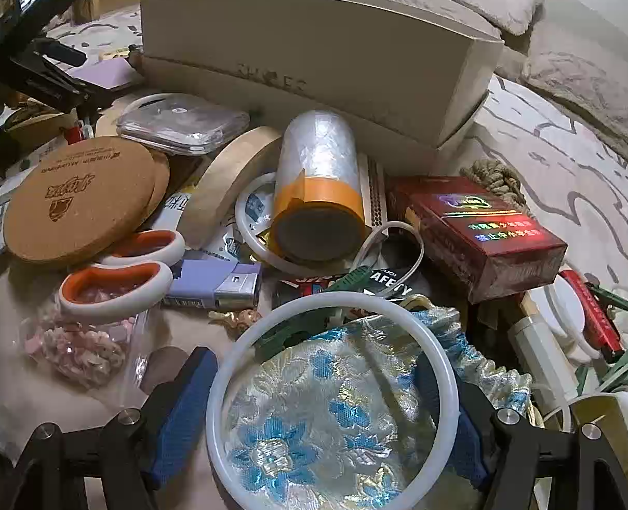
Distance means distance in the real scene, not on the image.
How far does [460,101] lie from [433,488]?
0.626 feet

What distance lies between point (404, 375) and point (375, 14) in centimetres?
17.3

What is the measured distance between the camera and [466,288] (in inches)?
4.47

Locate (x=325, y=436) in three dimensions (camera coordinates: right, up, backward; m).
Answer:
(0.004, -0.057, -0.090)

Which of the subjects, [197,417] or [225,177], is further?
[225,177]

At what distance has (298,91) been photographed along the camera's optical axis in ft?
0.630

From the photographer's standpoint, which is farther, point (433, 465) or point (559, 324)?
point (559, 324)

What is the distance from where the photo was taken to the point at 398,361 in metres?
0.104

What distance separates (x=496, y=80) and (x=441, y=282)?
673mm

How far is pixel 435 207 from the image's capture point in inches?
5.43

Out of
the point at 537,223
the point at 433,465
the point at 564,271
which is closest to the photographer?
the point at 433,465

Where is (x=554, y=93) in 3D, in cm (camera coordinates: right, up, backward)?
(61.6, 42.7, -57.4)

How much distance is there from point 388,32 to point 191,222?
141 mm

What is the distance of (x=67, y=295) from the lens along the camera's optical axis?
102 millimetres

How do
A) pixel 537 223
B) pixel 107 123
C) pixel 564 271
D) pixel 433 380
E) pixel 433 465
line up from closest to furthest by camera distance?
pixel 433 465 < pixel 433 380 < pixel 537 223 < pixel 564 271 < pixel 107 123

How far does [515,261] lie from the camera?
0.105 meters

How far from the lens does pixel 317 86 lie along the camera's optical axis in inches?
7.17

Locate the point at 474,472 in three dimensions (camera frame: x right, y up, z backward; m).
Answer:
(0.039, -0.053, -0.057)

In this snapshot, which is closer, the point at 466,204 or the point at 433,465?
the point at 433,465

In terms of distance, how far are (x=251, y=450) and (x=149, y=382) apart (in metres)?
0.051

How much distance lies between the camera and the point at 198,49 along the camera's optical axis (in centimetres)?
21.3

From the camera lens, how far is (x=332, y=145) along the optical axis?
149mm

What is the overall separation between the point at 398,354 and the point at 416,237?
0.058m
